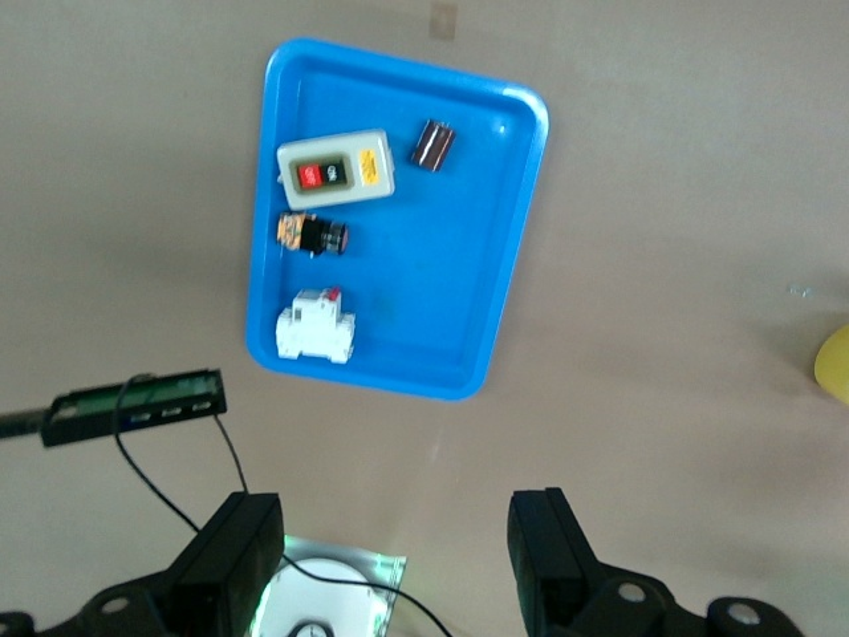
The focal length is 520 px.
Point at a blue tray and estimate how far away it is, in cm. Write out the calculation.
Position in the image: (422, 272)
Edges: (347, 382), (415, 63)
Size in pixels = √((415 - 347)² + (382 - 63)²) = 326 px
Real size ≈ 32.9 cm
Depth = focal length × real size / size in pixels = 520 × 32.9 / 326 = 52.5 cm
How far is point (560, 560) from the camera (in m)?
0.117
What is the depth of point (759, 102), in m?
0.498
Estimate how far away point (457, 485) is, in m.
0.667
